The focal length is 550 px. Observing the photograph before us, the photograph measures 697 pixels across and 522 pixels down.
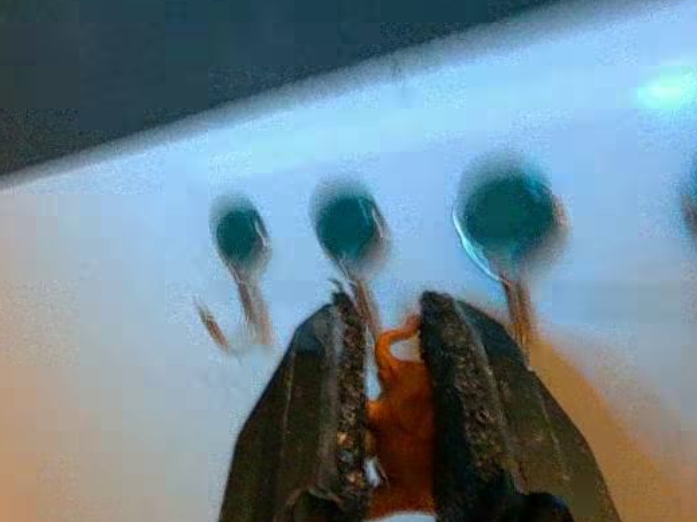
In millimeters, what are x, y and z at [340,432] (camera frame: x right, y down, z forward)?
(-1, 24, 77)

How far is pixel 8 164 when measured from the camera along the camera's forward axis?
0.232m

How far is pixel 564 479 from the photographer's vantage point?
0.070 meters

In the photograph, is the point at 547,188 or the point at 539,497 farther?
the point at 547,188

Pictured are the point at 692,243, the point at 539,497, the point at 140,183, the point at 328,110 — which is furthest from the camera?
the point at 140,183

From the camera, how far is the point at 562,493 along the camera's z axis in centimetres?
6.8

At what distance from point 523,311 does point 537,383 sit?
0.028 metres

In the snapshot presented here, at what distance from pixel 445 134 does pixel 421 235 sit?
0.073ft

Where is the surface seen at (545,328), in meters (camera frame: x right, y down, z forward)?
(0.040, 0.013, 0.110)

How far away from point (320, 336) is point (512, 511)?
1.53 inches

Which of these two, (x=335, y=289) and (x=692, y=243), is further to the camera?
(x=335, y=289)

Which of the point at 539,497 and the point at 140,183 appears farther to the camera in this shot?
the point at 140,183

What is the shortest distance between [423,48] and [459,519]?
0.294ft

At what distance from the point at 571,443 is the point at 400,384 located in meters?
0.032

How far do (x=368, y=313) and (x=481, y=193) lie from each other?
0.129ft

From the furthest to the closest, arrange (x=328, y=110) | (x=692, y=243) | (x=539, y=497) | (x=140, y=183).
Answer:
(x=140, y=183) → (x=328, y=110) → (x=692, y=243) → (x=539, y=497)

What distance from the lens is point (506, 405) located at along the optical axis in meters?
0.078

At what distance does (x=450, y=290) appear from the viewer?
119 millimetres

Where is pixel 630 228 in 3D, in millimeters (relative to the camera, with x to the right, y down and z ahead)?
(51, -6, 99)

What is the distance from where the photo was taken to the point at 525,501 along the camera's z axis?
69mm

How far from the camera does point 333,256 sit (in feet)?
0.436

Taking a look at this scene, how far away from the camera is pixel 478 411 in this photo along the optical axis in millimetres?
78

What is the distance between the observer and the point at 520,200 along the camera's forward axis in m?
0.108
